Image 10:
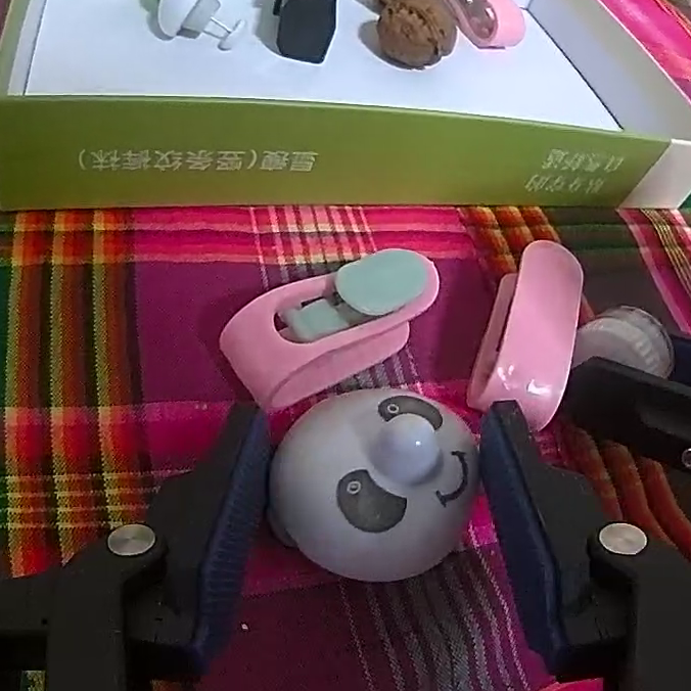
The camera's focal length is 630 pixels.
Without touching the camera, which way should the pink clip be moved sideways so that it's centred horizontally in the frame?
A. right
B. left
B
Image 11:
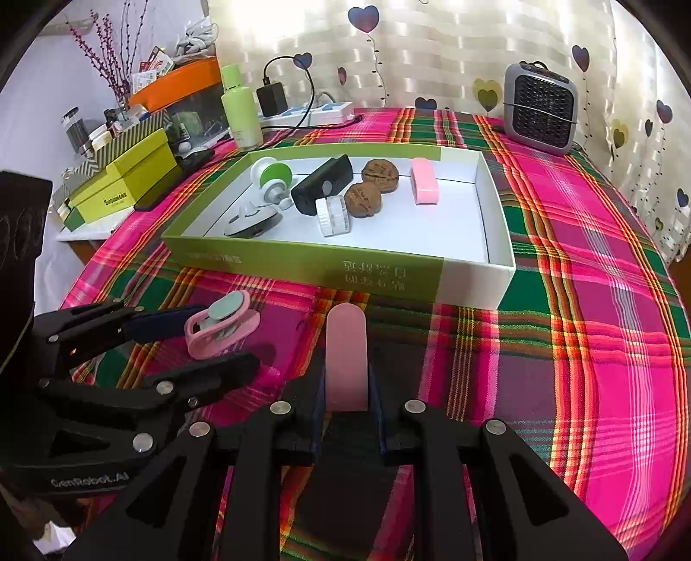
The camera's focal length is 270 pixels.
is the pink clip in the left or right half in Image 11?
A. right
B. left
B
